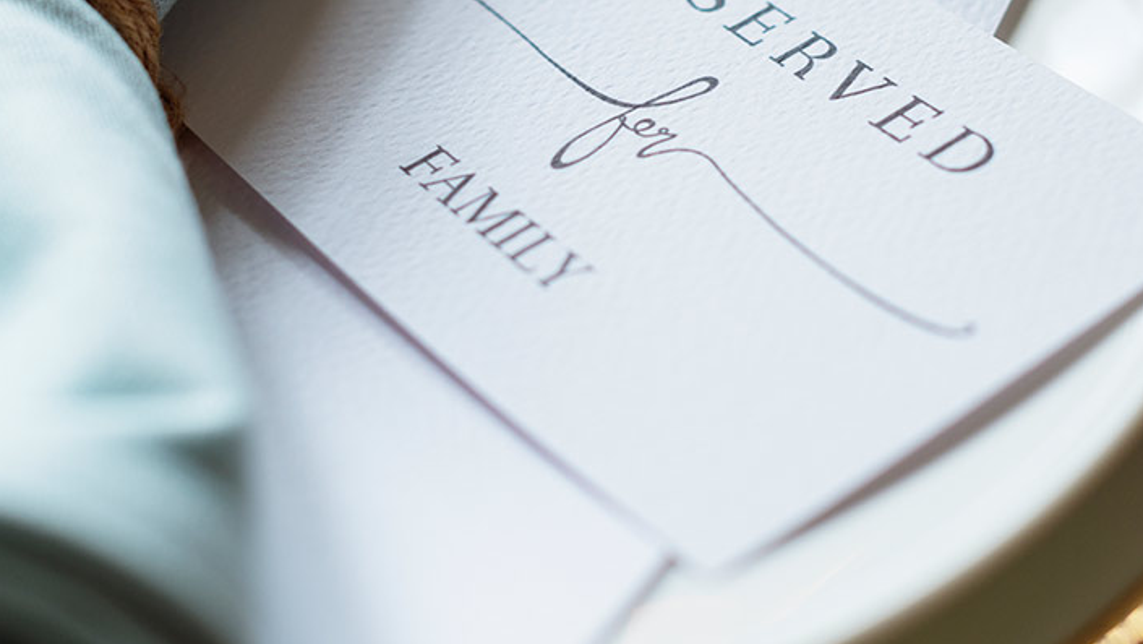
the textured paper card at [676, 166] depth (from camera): 26.4 centimeters
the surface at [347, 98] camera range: 27.9 centimeters
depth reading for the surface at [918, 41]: 28.2 centimeters
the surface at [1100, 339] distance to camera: 24.3 centimeters
